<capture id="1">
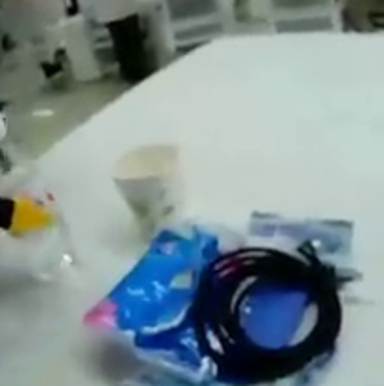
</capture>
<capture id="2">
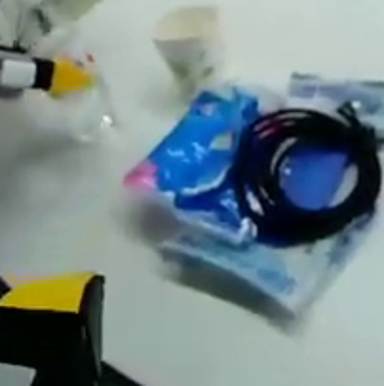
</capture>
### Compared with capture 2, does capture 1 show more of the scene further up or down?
up

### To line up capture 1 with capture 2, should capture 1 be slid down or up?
up

